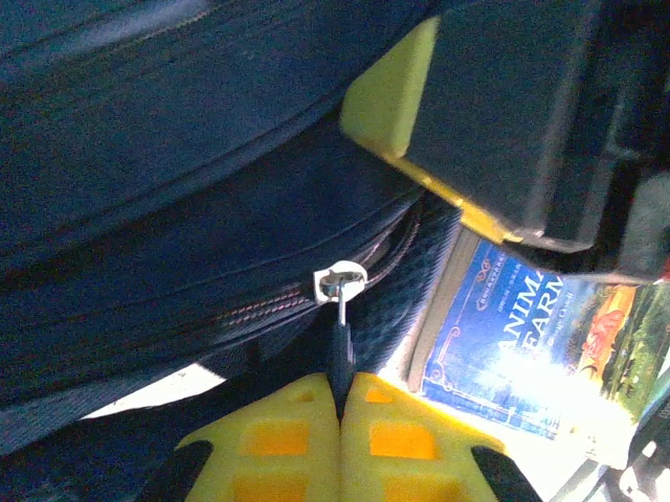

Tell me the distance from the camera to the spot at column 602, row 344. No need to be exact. Approx. 28 centimeters.
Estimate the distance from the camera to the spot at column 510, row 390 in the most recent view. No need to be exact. Approx. 24 centimeters.
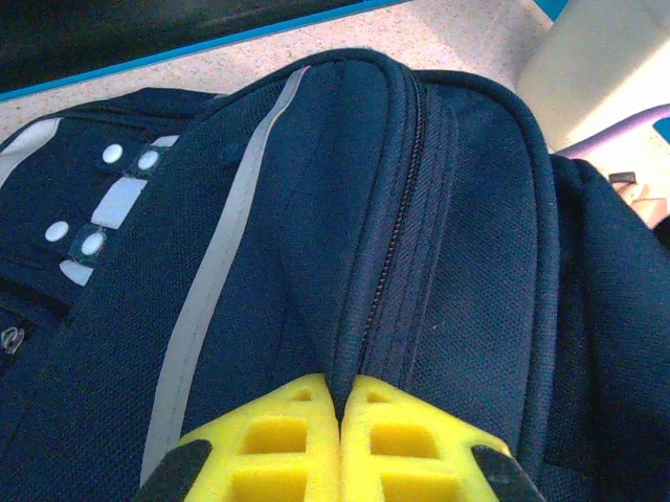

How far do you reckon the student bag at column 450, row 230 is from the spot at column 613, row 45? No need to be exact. Approx. 38 centimeters.
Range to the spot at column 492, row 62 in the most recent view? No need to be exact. Approx. 50 centimeters.
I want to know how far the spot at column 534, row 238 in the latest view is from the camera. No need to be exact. Approx. 10 centimeters.
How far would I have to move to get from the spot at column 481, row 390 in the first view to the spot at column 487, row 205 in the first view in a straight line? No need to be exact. Approx. 18 centimeters.
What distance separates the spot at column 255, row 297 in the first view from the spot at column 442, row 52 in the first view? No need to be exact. Approx. 8 centimeters.
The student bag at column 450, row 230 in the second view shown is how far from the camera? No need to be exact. Approx. 11 centimeters.
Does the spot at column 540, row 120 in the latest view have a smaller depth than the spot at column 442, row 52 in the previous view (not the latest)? No.
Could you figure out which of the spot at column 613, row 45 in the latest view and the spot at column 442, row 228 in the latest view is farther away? The spot at column 613, row 45 in the latest view.
